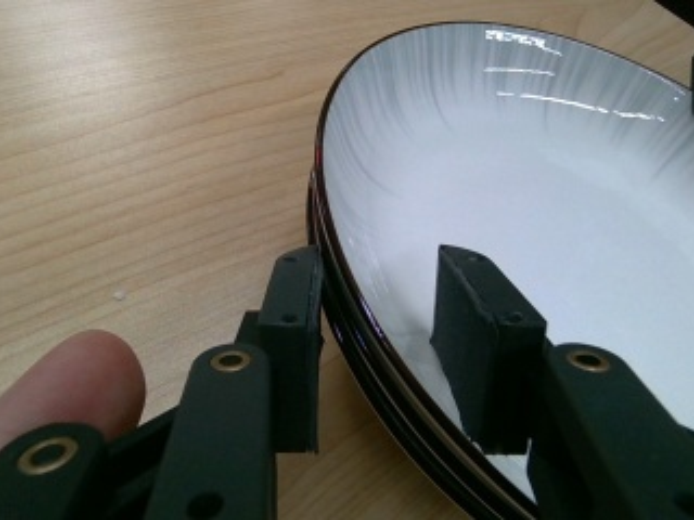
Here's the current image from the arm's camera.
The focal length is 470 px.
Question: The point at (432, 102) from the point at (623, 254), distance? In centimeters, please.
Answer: Roughly 9.1 centimetres in a straight line.

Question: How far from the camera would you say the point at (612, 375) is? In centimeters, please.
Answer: Roughly 6.2 centimetres.

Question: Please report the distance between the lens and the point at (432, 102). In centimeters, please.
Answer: Roughly 16.5 centimetres.

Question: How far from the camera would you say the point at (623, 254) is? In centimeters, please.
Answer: About 17.7 centimetres from the camera.

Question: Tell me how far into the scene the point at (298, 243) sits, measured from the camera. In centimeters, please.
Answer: Estimated at 15.4 centimetres.

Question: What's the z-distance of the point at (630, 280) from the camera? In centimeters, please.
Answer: About 17.2 centimetres.

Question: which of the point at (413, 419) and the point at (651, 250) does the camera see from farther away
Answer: That would be the point at (651, 250).

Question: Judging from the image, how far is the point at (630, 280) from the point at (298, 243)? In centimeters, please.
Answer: They're about 12.1 centimetres apart.

